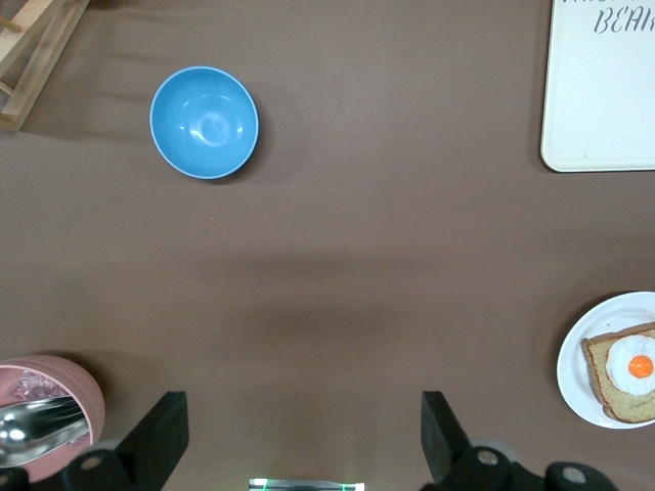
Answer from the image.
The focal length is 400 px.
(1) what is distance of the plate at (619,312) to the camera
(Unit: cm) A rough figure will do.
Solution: 58 cm
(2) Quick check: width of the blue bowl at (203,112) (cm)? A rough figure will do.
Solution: 13 cm
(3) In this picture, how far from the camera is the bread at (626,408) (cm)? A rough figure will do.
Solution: 56 cm
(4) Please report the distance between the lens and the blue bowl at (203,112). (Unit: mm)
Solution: 528 mm
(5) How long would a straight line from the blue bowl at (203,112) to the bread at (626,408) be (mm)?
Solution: 720 mm
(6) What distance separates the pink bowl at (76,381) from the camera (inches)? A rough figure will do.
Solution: 22 in
